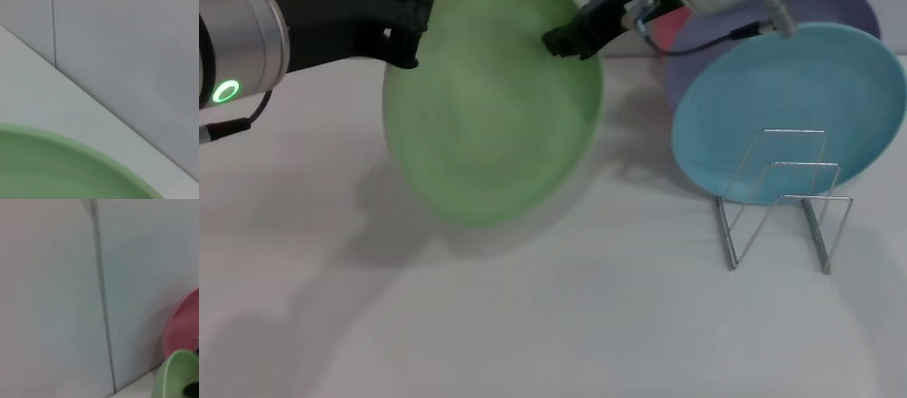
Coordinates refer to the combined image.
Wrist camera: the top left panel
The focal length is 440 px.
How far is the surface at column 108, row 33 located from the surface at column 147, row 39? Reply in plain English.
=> Approximately 6.0 cm.
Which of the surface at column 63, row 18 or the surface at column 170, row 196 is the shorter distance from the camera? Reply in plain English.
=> The surface at column 170, row 196, I think.
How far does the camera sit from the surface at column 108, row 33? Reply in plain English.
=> 48.2 cm from the camera.
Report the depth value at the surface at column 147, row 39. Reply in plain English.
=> It's roughly 43.8 cm from the lens.
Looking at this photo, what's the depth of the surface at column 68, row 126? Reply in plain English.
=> Roughly 51.9 cm.
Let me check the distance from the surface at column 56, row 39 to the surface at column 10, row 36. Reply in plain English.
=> Close to 11.6 cm.
